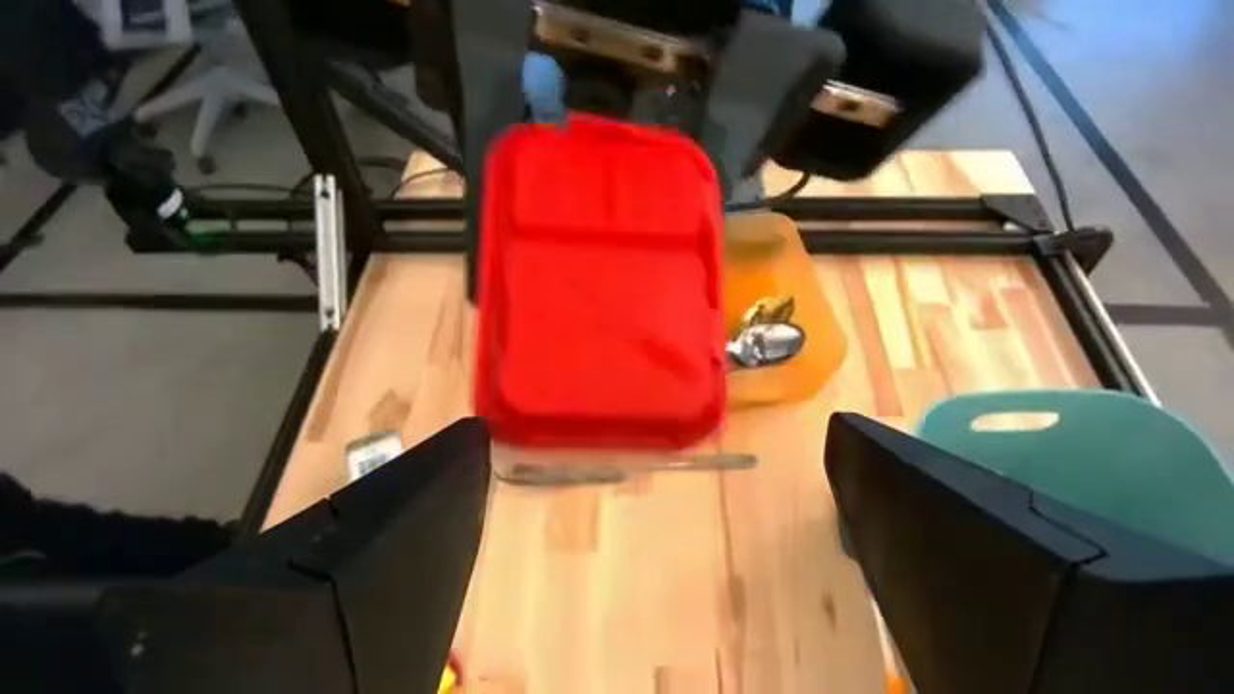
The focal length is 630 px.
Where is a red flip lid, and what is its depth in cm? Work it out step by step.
Position in the image: (602, 222)
Endpoints: (480, 280), (718, 285)
Size in pixels = sqrt((718 - 480)^2 + (285 - 280)^2) = 238 px
Real size: about 4.4 cm
Depth = focal length * real size / size in pixels = 630 * 4.4 / 238 = 11.6 cm
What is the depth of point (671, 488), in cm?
51.6
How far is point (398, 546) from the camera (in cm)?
7.1
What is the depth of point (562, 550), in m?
0.487
